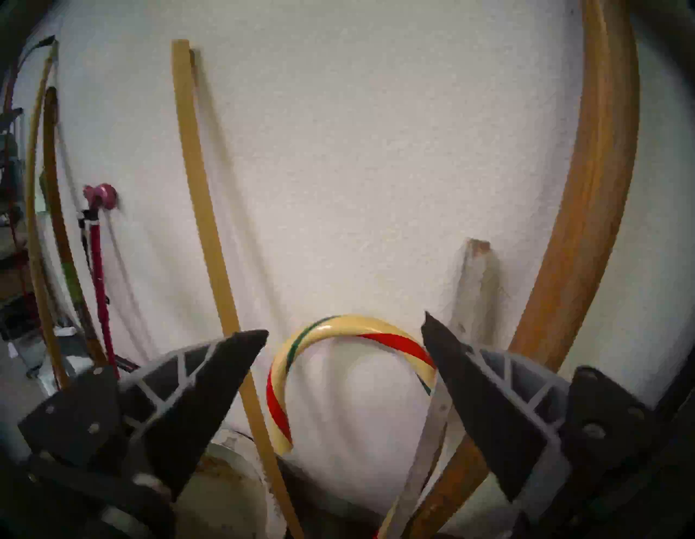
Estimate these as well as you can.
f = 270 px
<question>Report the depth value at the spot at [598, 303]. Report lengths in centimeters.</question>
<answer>Depth: 19 centimeters.</answer>
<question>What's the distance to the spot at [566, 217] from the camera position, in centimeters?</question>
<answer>12 centimeters.</answer>
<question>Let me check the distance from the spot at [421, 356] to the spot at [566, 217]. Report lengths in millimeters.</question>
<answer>Around 178 millimeters.</answer>
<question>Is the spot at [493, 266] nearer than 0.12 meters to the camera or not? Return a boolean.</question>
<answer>False</answer>
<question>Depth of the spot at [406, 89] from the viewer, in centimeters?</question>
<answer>It's roughly 19 centimeters from the lens.</answer>
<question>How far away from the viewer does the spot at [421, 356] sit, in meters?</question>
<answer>I'd estimate 0.25 meters.</answer>
